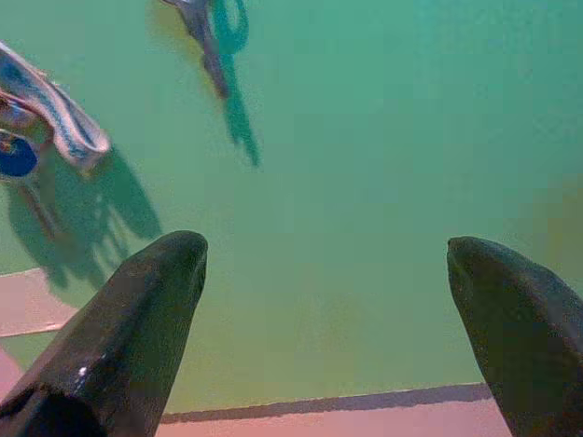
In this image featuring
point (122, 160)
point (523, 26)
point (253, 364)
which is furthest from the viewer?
point (253, 364)

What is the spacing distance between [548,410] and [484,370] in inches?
0.83

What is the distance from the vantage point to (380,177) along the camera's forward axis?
0.181 meters

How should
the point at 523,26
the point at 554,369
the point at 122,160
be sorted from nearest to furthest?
the point at 554,369 → the point at 523,26 → the point at 122,160

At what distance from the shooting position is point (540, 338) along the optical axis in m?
0.066

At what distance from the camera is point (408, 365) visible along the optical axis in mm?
255

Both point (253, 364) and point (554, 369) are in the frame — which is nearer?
point (554, 369)

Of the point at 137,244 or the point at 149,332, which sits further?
the point at 137,244

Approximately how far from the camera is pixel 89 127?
0.167 meters

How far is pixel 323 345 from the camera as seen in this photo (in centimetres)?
24.5

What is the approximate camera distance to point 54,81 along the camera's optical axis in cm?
15.8

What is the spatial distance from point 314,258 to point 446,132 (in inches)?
3.58

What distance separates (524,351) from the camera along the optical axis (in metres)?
0.070

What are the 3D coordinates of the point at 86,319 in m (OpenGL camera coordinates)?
(-0.034, -0.017, -0.064)

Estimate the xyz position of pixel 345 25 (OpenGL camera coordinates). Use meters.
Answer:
(0.021, 0.075, -0.147)

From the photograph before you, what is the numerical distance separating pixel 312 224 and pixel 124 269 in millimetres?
127

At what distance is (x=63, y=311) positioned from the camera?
9.19 inches

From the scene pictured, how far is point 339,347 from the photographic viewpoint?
246mm

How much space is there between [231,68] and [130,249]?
4.39 inches

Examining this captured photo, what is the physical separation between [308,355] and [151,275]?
0.197 meters

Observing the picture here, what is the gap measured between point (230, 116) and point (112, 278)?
0.353 ft

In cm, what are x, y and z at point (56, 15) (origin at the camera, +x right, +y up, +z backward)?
(-9.0, 7.8, -14.6)
